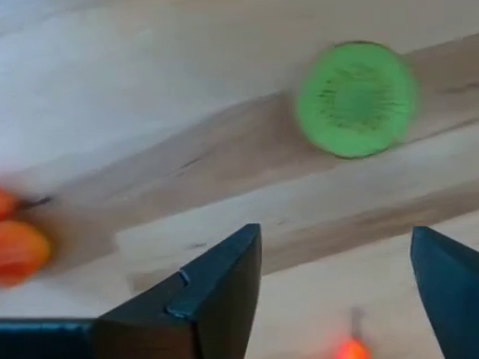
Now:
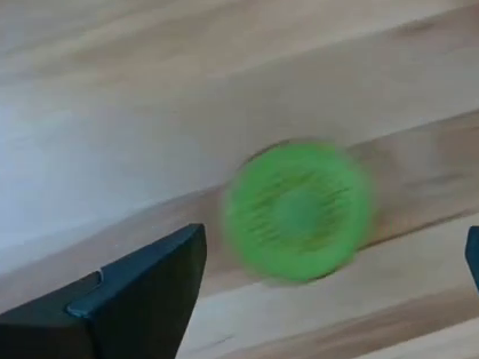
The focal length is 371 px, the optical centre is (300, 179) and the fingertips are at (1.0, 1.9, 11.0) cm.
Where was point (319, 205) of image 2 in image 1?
[374, 97]
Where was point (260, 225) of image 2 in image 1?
[327, 110]
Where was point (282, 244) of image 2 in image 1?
[344, 125]
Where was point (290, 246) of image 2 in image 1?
[351, 127]
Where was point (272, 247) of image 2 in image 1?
[336, 127]
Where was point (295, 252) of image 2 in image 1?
[354, 133]
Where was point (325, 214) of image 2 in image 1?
[378, 105]
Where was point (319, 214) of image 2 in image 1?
[374, 104]
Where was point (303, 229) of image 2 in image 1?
[361, 114]
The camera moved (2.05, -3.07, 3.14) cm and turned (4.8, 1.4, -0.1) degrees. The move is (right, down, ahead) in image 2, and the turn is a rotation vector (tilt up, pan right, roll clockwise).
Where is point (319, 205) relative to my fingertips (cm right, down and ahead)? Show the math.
In image 1: (374, 97)
Lens distortion: small
With the camera's turn undone = (374, 97) rotated by (-4.8, -1.4, 0.1) degrees = (364, 129)
Disparity in y = 129 - 205 = -76 px
Pixels from centre = 129 - 179 = -50 px
Depth = (focal length * move down - pixels from centre * move ahead) / disparity = (371 * (-3.07) - (-50) * 3.14) / (-76) = (-1138.97 - (-157)) / (-76) = -981.97 / (-76) = 12.9 cm
Right of the camera = (x - centre x) * depth / focal length = (319 - 300) * 12.9 / 371 = 0.7 cm
Down from the camera = (y - centre y) * depth / focal length = (205 - 179) * 12.9 / 371 = 0.9 cm
Offset = (right, down, depth) - fingertips = (0.7, 0.9, 12.9) - (1.0, 1.9, 11.0) = (-0.3, -1.0, 1.9) cm
If I closed now, would that point be between the fingertips? no
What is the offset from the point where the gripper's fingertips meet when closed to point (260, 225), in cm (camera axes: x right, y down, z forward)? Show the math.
In image 1: (327, 110)
Lens distortion: small
With the camera's turn undone = (327, 110) rotated by (-4.8, -1.4, 0.1) degrees = (318, 142)
Disparity in y = 142 - 225 = -83 px
Pixels from centre = 142 - 179 = -37 px
Depth = (focal length * move down - pixels from centre * move ahead) / disparity = (371 * (-3.07) - (-37) * 3.14) / (-83) = (-1138.97 - (-116.18)) / (-83) = -1022.79 / (-83) = 12.3 cm
Right of the camera = (x - centre x) * depth / focal length = (260 - 300) * 12.3 / 371 = -1.3 cm
Down from the camera = (y - centre y) * depth / focal length = (225 - 179) * 12.3 / 371 = 1.5 cm
Offset = (right, down, depth) - fingertips = (-1.3, 1.5, 12.3) - (1.0, 1.9, 11.0) = (-2.3, -0.4, 1.3) cm
If I closed now, would that point be between the fingertips? maybe
